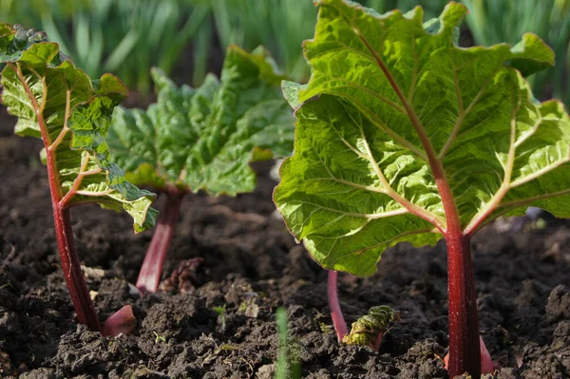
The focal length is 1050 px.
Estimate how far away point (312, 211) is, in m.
0.84
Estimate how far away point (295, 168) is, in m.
0.82
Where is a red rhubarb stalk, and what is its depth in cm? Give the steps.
Location: (72, 266)
Edge pixels: (47, 165), (91, 329)
Size in the image = √((91 − 47)² + (329 − 165)²) = 170 px
Real size ≈ 14.0 cm
Depth = focal length × real size / size in the image = 1050 × 14.0 / 170 = 86.5 cm
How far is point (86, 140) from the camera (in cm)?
82.0
